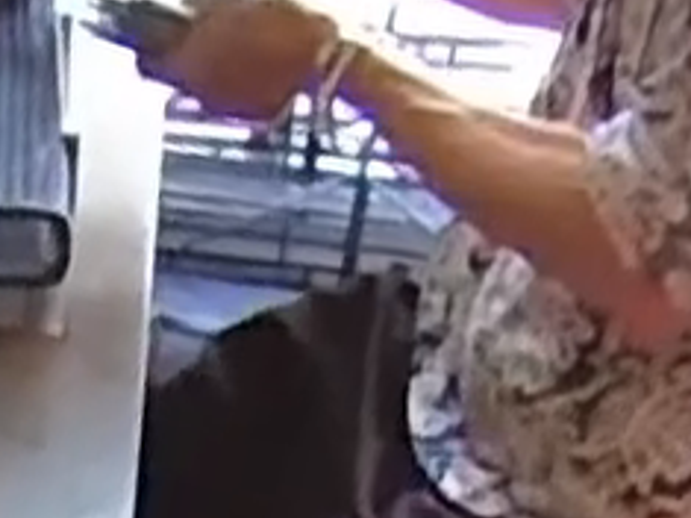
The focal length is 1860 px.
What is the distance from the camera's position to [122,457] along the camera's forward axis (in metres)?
0.895

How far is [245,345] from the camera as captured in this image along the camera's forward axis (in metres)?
1.098

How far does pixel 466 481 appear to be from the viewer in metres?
0.958

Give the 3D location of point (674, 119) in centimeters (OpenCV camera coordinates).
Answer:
(13.6, -5.8, 81.7)

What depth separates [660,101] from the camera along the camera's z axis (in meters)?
0.829

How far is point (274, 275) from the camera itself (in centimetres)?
252.9

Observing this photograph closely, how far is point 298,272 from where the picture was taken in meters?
2.539

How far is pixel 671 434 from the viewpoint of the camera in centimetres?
89.7

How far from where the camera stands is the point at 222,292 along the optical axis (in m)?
2.507

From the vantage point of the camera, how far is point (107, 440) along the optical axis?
2.969ft

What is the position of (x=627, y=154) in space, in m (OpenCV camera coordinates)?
(0.119, -0.044, 0.827)

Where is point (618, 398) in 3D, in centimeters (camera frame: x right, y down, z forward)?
(13.0, 6.8, 92.0)
